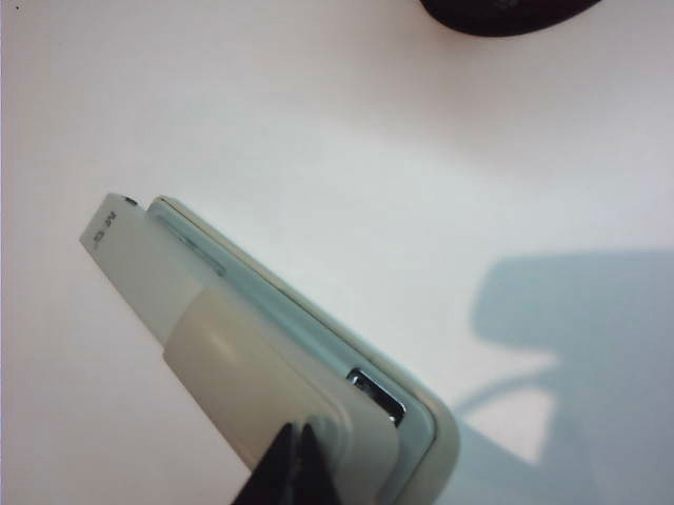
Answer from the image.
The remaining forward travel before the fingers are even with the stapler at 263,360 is twenty-five millimetres.
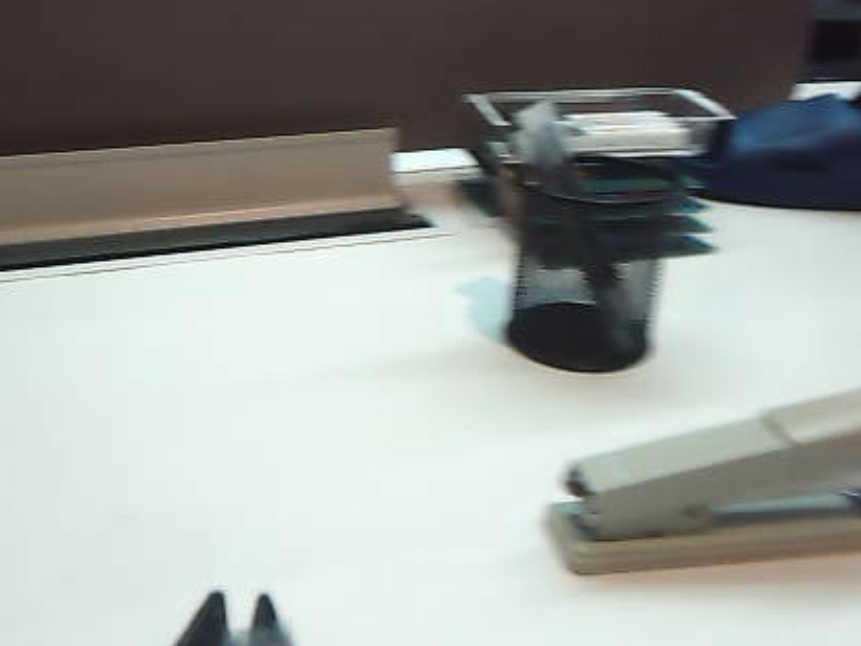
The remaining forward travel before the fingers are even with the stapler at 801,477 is two hundred fourteen millimetres.
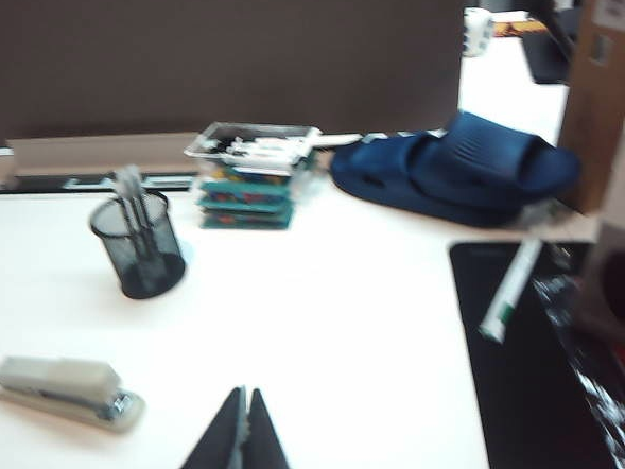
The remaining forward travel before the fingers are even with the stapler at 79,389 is two hundred thirteen millimetres.
